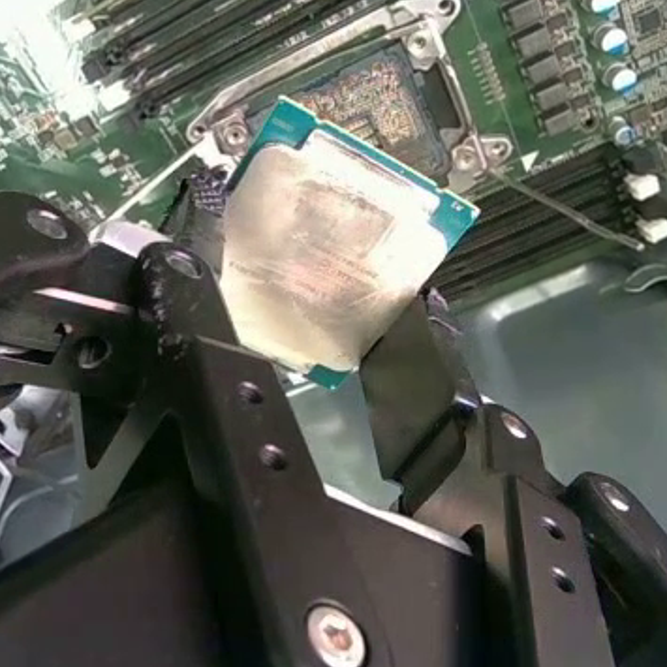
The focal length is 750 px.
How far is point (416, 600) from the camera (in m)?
0.080
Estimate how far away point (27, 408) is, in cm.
37.1
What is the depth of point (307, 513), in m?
0.074
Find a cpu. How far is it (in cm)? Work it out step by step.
Location: (320, 256)
Edge pixels: (226, 197), (408, 302)
Span in pixels = √((408 − 226)² + (302 − 197)²) = 210 px
Real span ≈ 4.2 cm
Distance = focal length × real span / span in pixels = 750 × 4.2 / 210 = 15.0 cm
